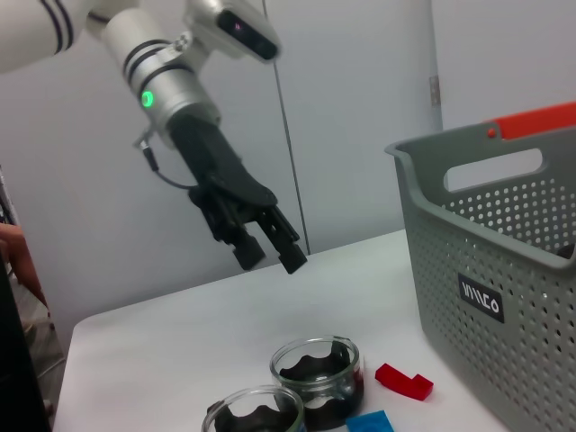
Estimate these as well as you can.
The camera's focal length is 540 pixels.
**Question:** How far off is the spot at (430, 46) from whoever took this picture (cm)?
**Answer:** 86.0 centimetres

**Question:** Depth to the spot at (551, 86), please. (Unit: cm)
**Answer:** 72.6 centimetres

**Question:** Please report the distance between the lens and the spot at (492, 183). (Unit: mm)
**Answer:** 575 millimetres

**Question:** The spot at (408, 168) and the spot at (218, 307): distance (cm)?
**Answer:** 38.6 centimetres

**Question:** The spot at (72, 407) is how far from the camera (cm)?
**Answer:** 57.7 centimetres

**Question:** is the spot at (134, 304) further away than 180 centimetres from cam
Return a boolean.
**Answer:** False

